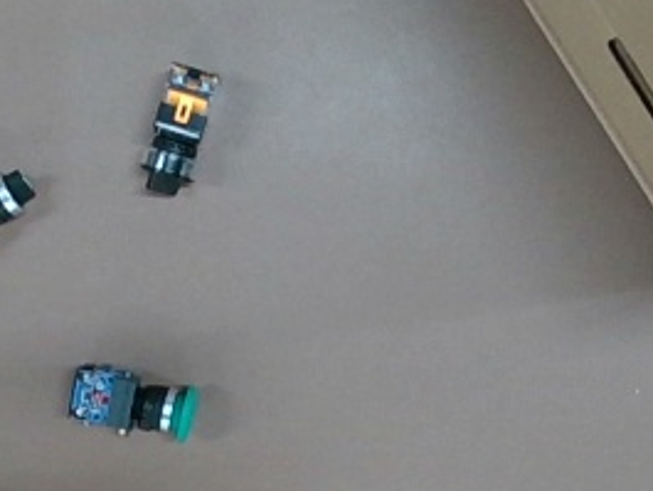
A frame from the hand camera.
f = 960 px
From this vantage point, how far off is the green-capped push-buttons at pixel 136,403? Tell me briefly.

Roughly 60 cm from the viewpoint.

Please report the distance between the lens and the spot at 422,220. Tell me briefly.

Somewhere near 63 cm.

Find the distance between the spot at 6,465 and the camera. Tell me briefly.

Estimated at 61 cm.

